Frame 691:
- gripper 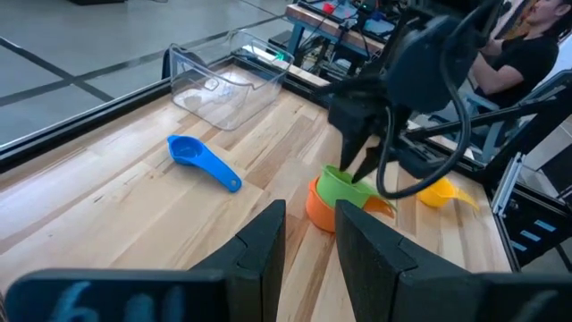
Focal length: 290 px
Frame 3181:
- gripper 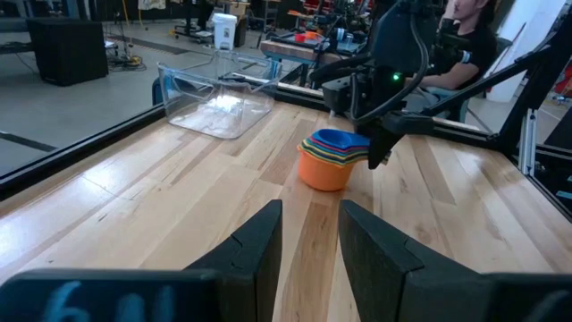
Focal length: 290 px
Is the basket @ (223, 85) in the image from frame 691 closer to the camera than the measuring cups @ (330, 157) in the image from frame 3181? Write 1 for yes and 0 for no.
0

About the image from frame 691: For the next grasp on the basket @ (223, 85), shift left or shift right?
left

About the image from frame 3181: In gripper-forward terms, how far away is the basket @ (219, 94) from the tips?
about 40.5 centimetres

